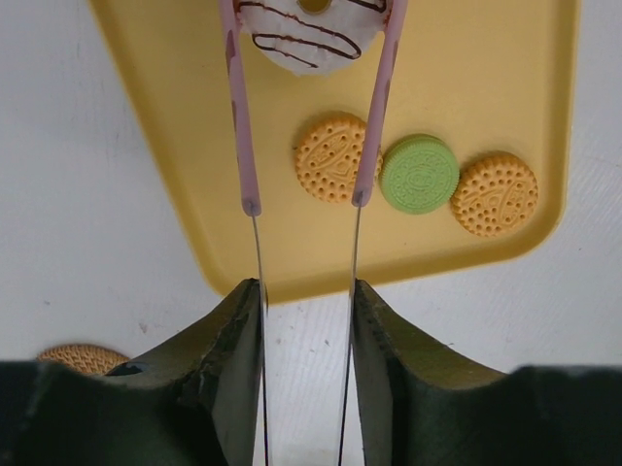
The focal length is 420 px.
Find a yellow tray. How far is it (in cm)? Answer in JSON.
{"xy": [483, 77], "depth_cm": 22.2}
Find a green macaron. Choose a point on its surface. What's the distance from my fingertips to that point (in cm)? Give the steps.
Where the fingertips would meet: at (308, 289), depth ≈ 14.9 cm
Green macaron: at (420, 170), depth ≈ 23.8 cm
Ahead = object depth - fingertip depth = 23.8 - 14.9 = 8.9 cm
Right of the fingertips ≈ 6.2 cm
Down from the fingertips ≈ -5.6 cm
Total distance = √(ahead² + right² + down²) = √(8.9² + 6.2² + (-5.6)²) = 12.2 cm
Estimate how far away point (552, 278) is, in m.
0.287
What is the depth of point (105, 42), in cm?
20.4
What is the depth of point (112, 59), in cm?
20.8
